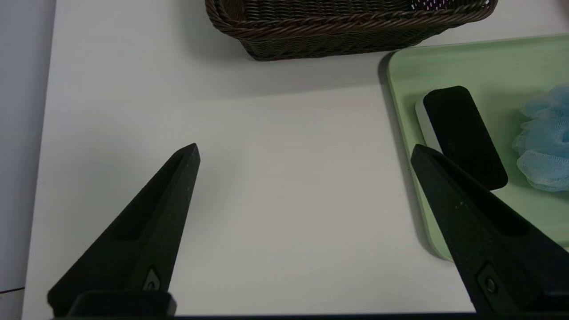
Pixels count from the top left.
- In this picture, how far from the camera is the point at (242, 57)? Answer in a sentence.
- From the viewpoint of this photo, the point at (242, 57) is 375 mm away.
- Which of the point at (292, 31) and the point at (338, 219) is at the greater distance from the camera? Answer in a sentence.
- Of the point at (292, 31) and the point at (338, 219), the one sitting further away is the point at (338, 219).
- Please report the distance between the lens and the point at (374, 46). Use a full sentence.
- The camera's distance to the point at (374, 46) comes out to 361 mm.
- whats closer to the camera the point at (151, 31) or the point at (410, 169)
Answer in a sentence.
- Of the point at (151, 31) and the point at (410, 169), the shallower in depth is the point at (410, 169).
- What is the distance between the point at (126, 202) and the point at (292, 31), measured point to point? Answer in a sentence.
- Measured in 3D, the distance from the point at (126, 202) to the point at (292, 31) is 255 mm.
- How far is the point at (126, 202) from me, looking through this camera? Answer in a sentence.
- As far as I can tell, the point at (126, 202) is 319 mm from the camera.
